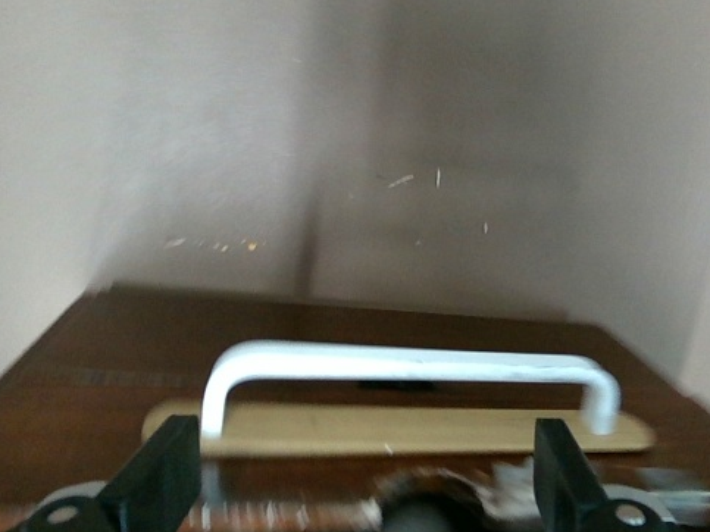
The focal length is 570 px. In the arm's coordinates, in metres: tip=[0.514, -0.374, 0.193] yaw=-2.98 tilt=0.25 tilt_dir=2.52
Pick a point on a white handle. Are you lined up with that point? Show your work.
White handle: at (407, 375)
Where the gripper would land: (351, 346)
Offset right in the image ≈ 0.021 m
Offset up in the image ≈ -0.014 m
Image right, in the arm's axes = (cos(yaw), sin(yaw)) = (cos(-2.98), sin(-2.98)) = (-0.987, -0.161)
Image up, in the arm's axes = (-sin(yaw), cos(yaw)) = (0.161, -0.987)
Move = offset right × image right + offset up × image up = 0.021 × (-0.987, -0.161) + (-0.014) × (0.161, -0.987) = (-0.023, 0.010) m
Goal = tip + move = (0.514, -0.374) + (-0.023, 0.010) = (0.491, -0.364) m
Distance to move = √((-0.023)² + 0.010²) = 0.025 m
Lined up (within 0.02 m)? 0.025 ≥ 0.02, so no
